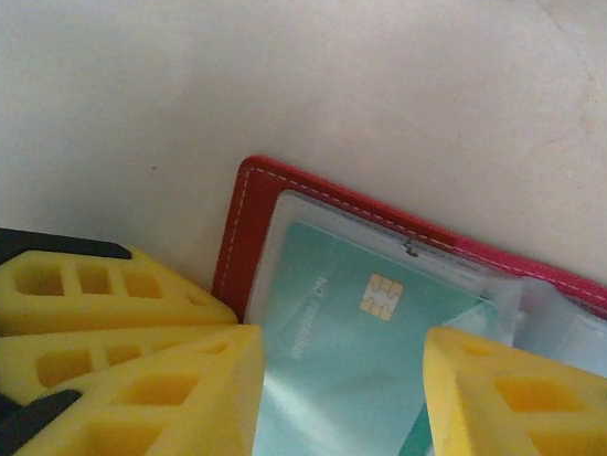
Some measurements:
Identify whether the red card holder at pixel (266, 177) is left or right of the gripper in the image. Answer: Left
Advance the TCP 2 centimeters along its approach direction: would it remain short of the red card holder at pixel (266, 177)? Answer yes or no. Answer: Yes
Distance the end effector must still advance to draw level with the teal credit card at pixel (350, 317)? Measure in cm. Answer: 1.6 centimeters
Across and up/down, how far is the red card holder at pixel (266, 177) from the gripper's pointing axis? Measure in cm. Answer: Left by 2.1 centimeters and up by 2.3 centimeters
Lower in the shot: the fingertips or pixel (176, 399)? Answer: Pixel (176, 399)
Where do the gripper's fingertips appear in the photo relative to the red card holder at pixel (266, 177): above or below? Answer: Below
